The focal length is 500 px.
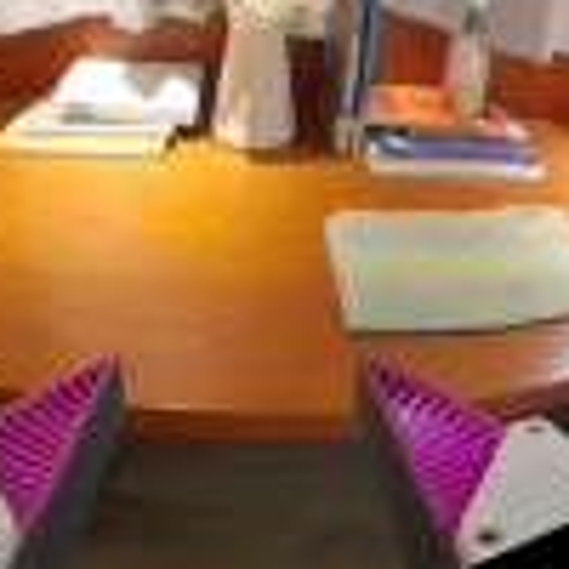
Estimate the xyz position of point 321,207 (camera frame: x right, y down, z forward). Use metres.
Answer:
(0.047, -0.095, 0.623)

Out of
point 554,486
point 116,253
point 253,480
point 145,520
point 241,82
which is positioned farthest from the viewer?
point 253,480

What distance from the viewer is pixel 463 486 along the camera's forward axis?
0.095 metres

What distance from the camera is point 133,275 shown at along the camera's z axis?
1.679ft

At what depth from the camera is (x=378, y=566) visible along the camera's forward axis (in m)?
1.038

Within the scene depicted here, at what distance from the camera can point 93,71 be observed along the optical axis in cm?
72.4

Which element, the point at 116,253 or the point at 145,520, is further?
the point at 145,520

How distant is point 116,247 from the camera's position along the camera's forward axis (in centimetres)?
54.2

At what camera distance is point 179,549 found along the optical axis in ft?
3.416

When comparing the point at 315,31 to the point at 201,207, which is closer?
the point at 201,207

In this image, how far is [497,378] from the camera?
44.3cm

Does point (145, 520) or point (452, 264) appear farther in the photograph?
point (145, 520)

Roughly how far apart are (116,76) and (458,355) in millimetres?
651

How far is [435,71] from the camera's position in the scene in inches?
31.93

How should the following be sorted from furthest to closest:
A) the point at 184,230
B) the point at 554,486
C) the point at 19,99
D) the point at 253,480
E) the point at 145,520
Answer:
the point at 253,480 > the point at 145,520 > the point at 19,99 > the point at 184,230 > the point at 554,486

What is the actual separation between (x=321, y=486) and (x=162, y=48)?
3.506ft

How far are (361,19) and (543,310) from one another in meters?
0.430

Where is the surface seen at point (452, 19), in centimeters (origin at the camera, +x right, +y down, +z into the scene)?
(29.5, -42.3, 71.5)

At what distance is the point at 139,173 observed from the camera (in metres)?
0.655

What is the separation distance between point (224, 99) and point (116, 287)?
345 millimetres

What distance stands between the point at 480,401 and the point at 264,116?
0.486 meters

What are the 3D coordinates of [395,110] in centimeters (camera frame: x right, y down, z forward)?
(17.9, -26.4, 73.4)

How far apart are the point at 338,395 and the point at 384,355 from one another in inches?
2.51
